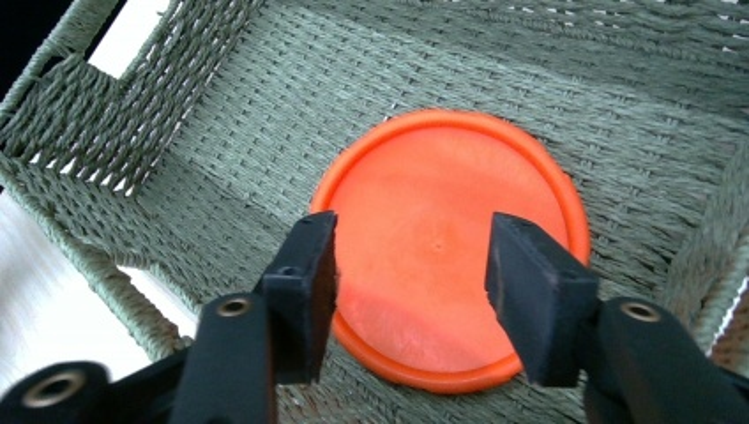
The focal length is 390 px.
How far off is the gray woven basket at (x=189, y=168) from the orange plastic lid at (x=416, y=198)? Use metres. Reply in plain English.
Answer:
Close to 0.216 metres.
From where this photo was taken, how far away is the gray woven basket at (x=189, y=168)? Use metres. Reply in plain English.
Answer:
Roughly 0.334 metres from the viewpoint.
